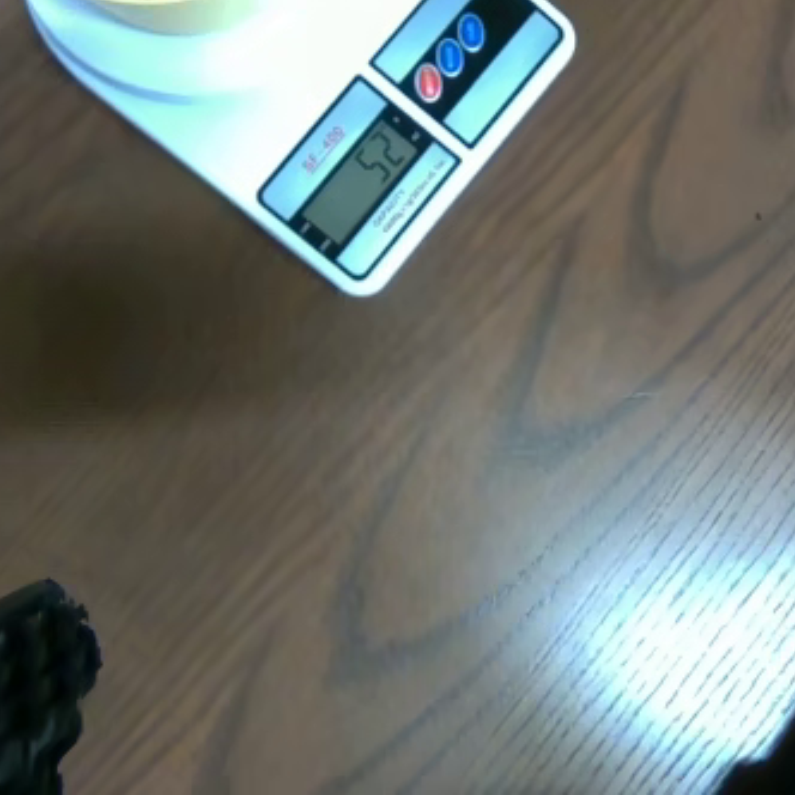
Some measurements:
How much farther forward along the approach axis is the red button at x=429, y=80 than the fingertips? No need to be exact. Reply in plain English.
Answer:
Along where the gripper points, the separation between its tips and the red button at x=429, y=80 is 27 cm.
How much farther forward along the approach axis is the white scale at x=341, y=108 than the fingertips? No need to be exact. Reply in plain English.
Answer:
Along where the gripper points, the separation between its tips and the white scale at x=341, y=108 is 26 cm.
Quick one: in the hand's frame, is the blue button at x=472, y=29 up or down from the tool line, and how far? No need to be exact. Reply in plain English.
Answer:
The up/down move of the end effector in its own frame that lines it up with the blue button at x=472, y=29 is 5 cm up.
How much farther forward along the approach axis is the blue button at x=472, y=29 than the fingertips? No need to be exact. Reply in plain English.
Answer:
Along where the gripper points, the separation between its tips and the blue button at x=472, y=29 is 29 cm.
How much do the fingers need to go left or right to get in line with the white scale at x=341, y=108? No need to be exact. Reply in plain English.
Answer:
With respect to the gripper tips, the lateral displacement of the white scale at x=341, y=108 is 5 cm left.
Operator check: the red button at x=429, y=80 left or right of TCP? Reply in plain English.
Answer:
Relative to the gripper, the red button at x=429, y=80 is on the left.
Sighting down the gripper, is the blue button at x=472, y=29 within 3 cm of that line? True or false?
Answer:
False
